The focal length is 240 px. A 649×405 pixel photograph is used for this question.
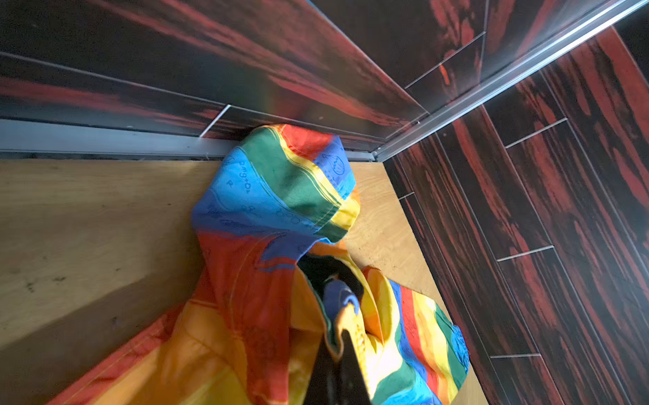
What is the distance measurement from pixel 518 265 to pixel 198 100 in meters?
0.69

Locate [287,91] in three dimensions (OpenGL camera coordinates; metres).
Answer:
(-0.034, 0.095, -0.217)

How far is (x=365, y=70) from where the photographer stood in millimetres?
238

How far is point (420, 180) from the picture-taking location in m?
0.62

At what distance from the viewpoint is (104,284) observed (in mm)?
143

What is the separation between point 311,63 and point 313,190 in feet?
0.36

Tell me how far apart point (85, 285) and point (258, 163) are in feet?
0.48

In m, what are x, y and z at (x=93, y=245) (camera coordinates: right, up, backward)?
(-0.142, -0.025, -0.146)

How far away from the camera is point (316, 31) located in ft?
0.52

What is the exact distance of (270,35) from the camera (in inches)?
5.78

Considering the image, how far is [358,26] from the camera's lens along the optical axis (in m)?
0.17

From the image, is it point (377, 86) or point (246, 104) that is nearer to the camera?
point (246, 104)

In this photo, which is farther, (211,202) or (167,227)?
(211,202)

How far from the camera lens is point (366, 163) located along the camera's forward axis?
0.54 m

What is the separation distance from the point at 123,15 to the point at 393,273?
0.46 meters

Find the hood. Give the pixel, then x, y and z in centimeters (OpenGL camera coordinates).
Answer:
[278,184], at (-4.6, 1.7, -23.9)

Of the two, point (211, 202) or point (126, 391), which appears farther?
point (211, 202)

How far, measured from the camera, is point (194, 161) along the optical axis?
0.724 ft
